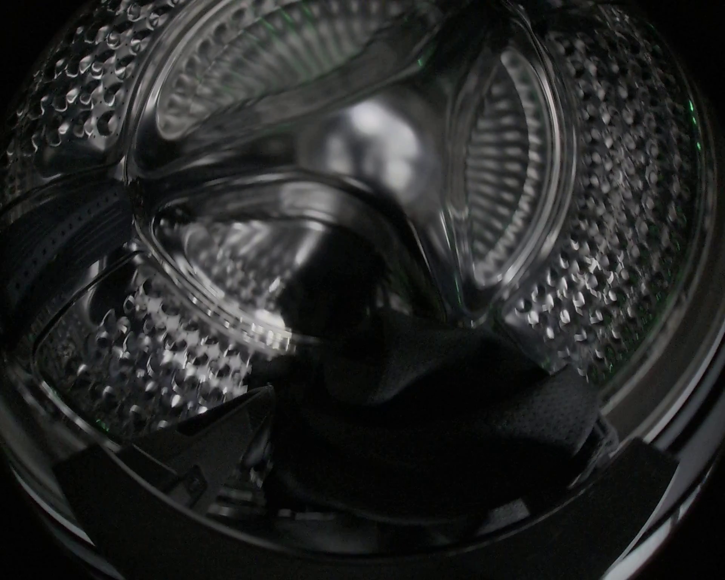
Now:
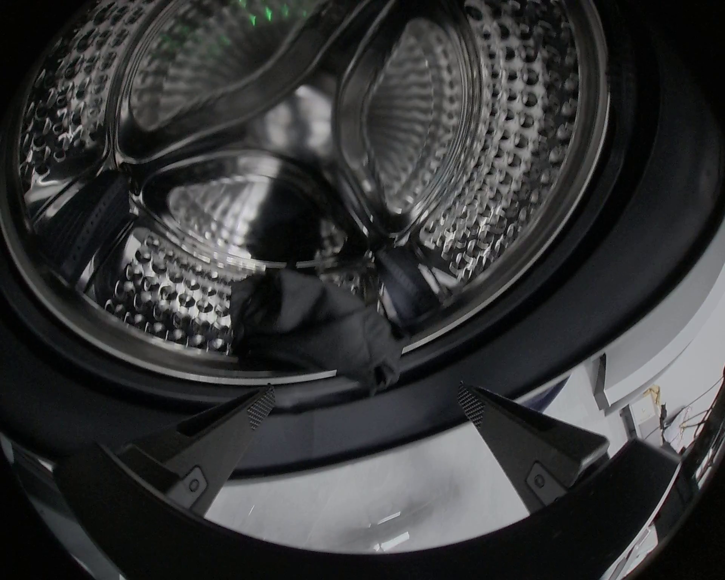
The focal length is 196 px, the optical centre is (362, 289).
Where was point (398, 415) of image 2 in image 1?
out of view
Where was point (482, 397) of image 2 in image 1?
on the gripper
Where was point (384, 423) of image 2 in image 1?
out of view
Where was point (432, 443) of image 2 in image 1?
out of view
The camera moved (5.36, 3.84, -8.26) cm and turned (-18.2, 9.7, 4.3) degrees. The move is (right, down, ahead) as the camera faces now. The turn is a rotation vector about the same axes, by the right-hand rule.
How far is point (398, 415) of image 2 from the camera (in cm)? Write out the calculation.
Match in image 1: out of view, so can't triangulate
Depth ~ 14.0 cm
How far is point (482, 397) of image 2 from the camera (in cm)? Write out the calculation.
Match in image 1: it moves with the camera, so can't triangulate
Depth ~ 7.3 cm
